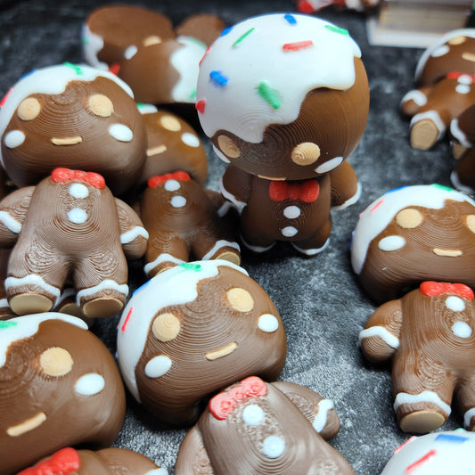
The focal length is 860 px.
Prompt: Camera-to-pixel (88, 205) range?
A) 50.4 cm
B) 25.9 cm
C) 13.3 cm
Response: B

Prompt: Distance of the gingerbread figurine with white icing head @ (285, 125) from the lens?
A) 13.5 cm
B) 41.4 cm
C) 23.6 cm
D) 7.7 cm
Response: C

Prompt: For this image, determine the depth of pixel (53, 147).
A) 42.8 cm
B) 26.1 cm
C) 70.1 cm
D) 16.0 cm
Response: B

Prompt: Checking: how far is pixel (393, 225) from my camera right now?
A) 12.9 cm
B) 27.2 cm
C) 57.4 cm
Response: B

Prompt: distance from camera to pixel (41, 144)?
A) 17.0 cm
B) 26.1 cm
C) 7.2 cm
D) 11.1 cm
Response: B

